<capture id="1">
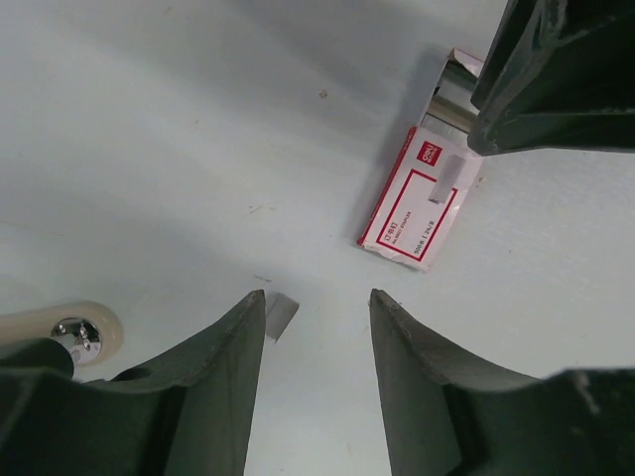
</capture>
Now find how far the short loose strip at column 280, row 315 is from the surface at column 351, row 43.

They're about 149 mm apart.

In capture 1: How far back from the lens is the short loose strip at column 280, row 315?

That's 220 mm.

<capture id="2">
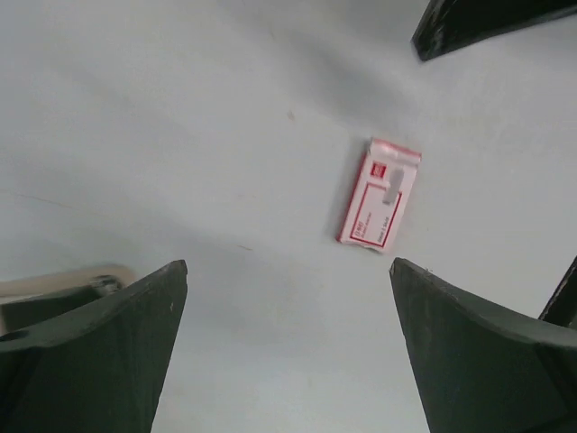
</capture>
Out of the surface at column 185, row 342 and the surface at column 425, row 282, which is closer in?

The surface at column 425, row 282, it seems.

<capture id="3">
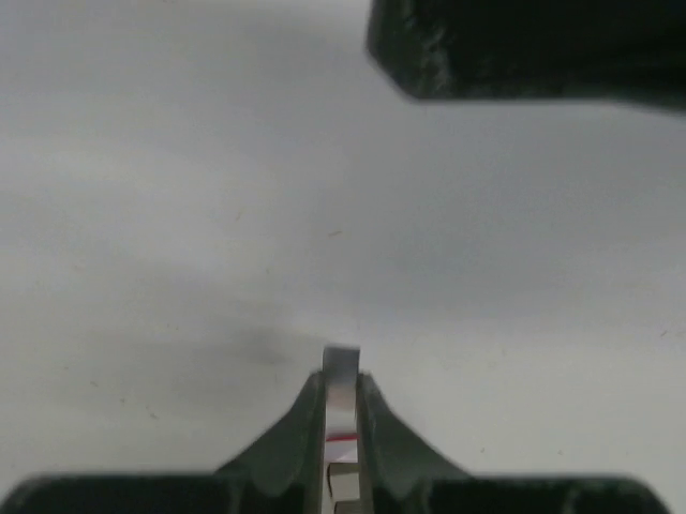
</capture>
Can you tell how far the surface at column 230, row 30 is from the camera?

Looks like 164 mm.

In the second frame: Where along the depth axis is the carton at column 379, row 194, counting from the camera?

That's 257 mm.

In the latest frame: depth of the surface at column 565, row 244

About 179 mm from the camera.

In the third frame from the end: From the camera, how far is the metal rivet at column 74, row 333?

The depth is 206 mm.

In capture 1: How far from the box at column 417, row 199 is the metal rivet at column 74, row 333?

Close to 194 mm.

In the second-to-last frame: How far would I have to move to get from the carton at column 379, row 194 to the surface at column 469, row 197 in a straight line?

About 73 mm, straight-line.

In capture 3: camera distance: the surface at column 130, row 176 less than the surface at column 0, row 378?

Yes.

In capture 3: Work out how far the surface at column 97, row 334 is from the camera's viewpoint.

Roughly 203 mm.

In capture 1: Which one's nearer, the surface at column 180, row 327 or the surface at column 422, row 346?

The surface at column 422, row 346, it seems.

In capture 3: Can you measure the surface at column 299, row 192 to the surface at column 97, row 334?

That's roughly 123 mm.

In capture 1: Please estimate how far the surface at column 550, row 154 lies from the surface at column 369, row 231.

Looks like 105 mm.

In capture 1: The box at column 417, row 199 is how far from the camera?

I'd say 197 mm.

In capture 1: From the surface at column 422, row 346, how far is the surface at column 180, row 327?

About 172 mm, straight-line.

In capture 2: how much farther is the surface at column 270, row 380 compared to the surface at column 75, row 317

196 mm farther.

